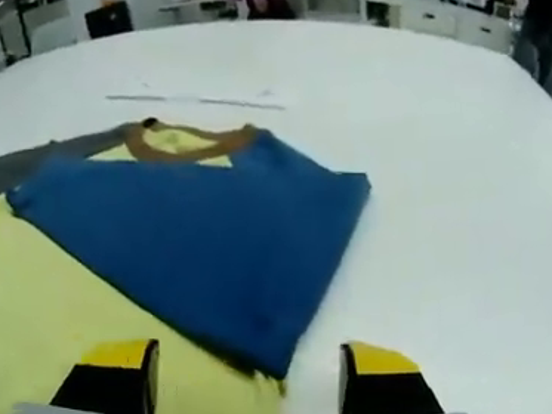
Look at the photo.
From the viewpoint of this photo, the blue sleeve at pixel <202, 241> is 7.2 in away.
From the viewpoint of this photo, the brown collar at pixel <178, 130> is 11.5 in away.
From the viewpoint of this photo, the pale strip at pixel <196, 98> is 14.3 in away.
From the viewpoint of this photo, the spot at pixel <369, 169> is 9.2 in away.
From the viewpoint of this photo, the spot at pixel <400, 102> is 12.8 in away.
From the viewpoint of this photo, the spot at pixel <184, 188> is 8.7 in away.
